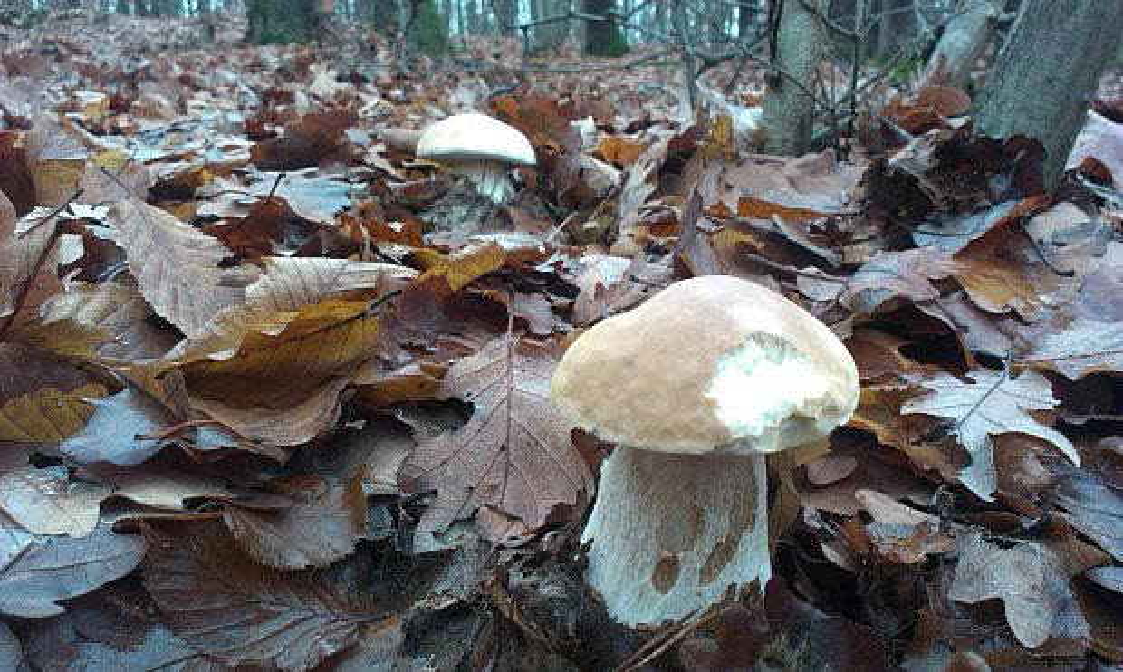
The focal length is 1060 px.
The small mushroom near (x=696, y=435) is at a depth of 29.5 centimeters.
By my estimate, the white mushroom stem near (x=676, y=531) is 35.0 centimeters from the camera.
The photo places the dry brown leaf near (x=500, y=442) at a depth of 42.3 centimeters.
